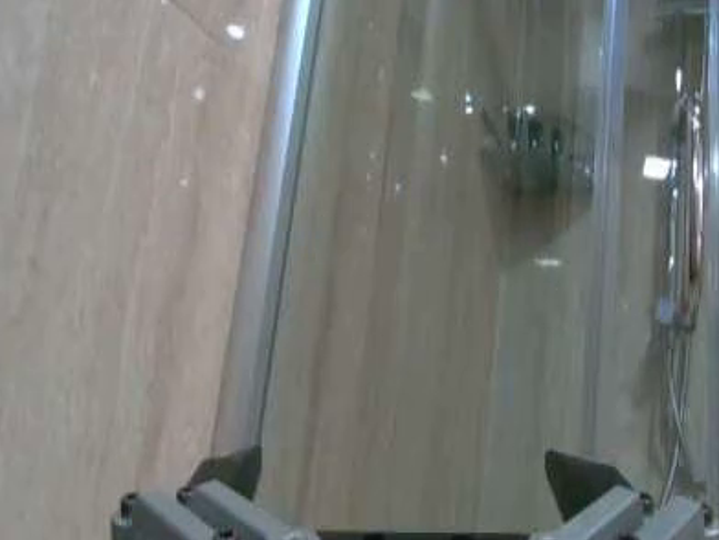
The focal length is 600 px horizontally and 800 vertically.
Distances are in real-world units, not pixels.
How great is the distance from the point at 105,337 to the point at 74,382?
0.040m

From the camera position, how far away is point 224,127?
26.06 inches

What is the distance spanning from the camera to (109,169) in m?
0.550

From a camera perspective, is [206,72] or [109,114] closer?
[109,114]

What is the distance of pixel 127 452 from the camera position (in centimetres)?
56.2

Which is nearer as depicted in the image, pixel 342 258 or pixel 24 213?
pixel 24 213

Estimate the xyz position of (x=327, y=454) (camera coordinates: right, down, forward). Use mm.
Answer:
(-33, 145, 625)

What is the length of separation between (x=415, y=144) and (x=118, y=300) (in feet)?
1.408

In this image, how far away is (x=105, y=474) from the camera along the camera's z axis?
54.5cm

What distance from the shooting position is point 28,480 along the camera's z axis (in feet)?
1.610

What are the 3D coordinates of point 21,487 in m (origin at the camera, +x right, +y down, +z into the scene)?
(-0.273, 0.132, 0.485)

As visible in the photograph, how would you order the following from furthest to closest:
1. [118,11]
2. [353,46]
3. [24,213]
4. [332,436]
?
[353,46]
[332,436]
[118,11]
[24,213]

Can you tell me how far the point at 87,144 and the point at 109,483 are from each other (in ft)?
0.759

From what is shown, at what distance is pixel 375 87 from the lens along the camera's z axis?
2.748ft

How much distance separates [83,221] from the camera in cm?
52.9

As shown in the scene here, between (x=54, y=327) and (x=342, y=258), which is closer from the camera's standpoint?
(x=54, y=327)

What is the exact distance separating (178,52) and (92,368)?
0.251 meters

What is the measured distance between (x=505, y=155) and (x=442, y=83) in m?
0.174

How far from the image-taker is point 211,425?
647mm

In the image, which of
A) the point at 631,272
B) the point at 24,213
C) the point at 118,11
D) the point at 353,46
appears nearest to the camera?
the point at 24,213

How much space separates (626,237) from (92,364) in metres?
0.947

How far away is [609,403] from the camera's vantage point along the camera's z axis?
1144 mm

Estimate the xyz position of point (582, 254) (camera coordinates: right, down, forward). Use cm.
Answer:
(44.2, -2.3, 116.0)
